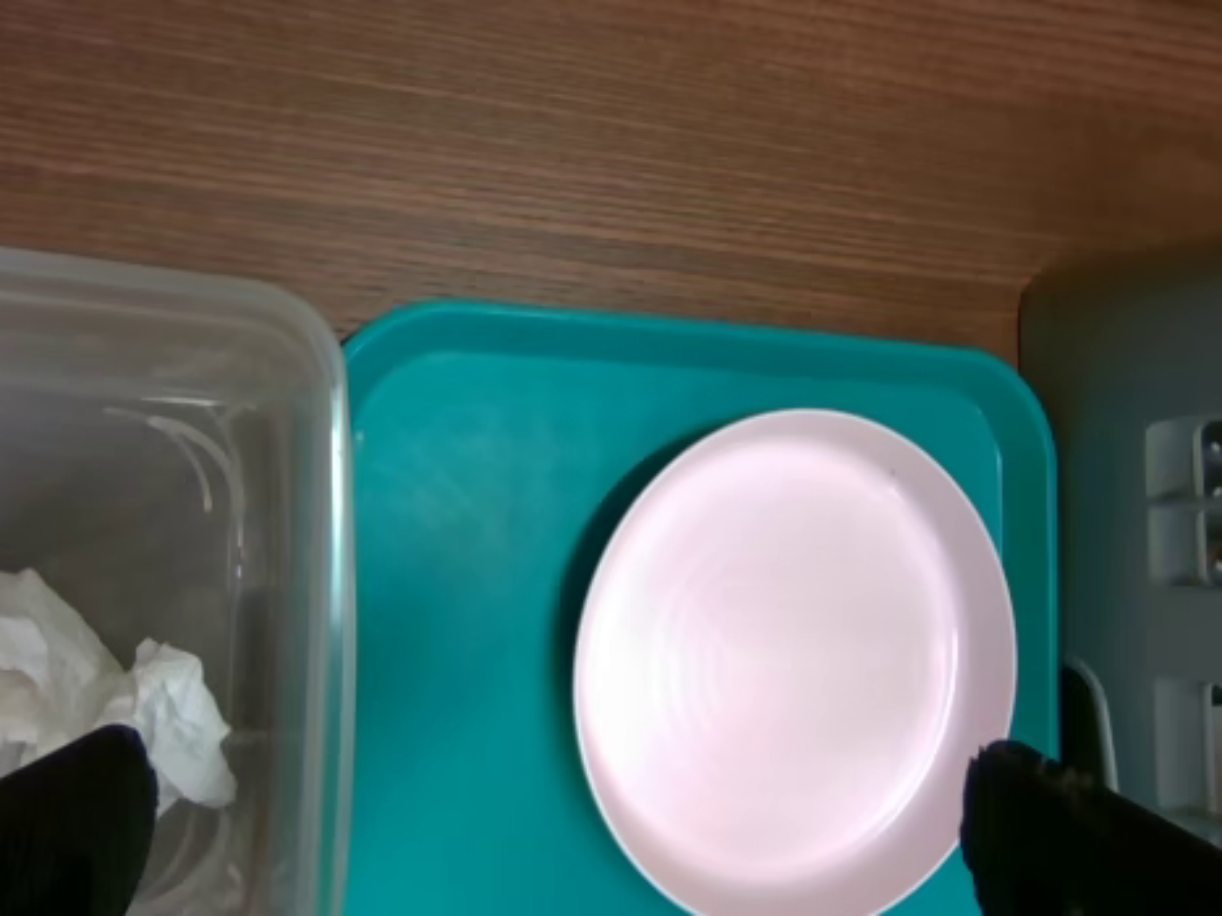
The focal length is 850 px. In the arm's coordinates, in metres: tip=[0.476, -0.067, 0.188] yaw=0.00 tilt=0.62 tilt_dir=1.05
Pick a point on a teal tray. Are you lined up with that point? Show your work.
Teal tray: pixel (527, 406)
Going straight down, the gripper lands at: (359, 618)
Gap right in the picture ≈ 0.055 m
Gap up in the picture ≈ 0.072 m
Picture right, in the arm's axes = (cos(yaw), sin(yaw)) = (cos(0.00), sin(0.00)) = (1.000, 0.000)
Picture up, in the arm's axes = (-sin(yaw), cos(yaw)) = (0.000, 1.000)
Move = gap right * picture right + gap up * picture up = 0.055 * (1.000, 0.000) + 0.072 * (0.000, 1.000) = (0.055, 0.072) m
Goal = tip + move = (0.476, -0.067) + (0.055, 0.072) = (0.531, 0.005) m
Distance to move = sqrt(0.055^2 + 0.072^2) = 0.091 m
Lined up (within 0.02 m)? 0.091 >= 0.02, so no
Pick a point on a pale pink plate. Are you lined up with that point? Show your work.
Pale pink plate: pixel (796, 679)
Going straight down, the gripper lands at: (359, 618)
Gap right in the picture ≈ 0.163 m
Gap up in the picture ≈ -0.027 m
Picture right, in the arm's axes = (cos(yaw), sin(yaw)) = (cos(0.00), sin(0.00)) = (1.000, 0.000)
Picture up, in the arm's axes = (-sin(yaw), cos(yaw)) = (0.000, 1.000)
Move = gap right * picture right + gap up * picture up = 0.163 * (1.000, 0.000) + (-0.027) * (0.000, 1.000) = (0.163, -0.027) m
Goal = tip + move = (0.476, -0.067) + (0.163, -0.027) = (0.639, -0.094) m
Distance to move = sqrt(0.163^2 + (-0.027)^2) = 0.165 m
Lined up (within 0.02 m)? 0.165 >= 0.02, so no
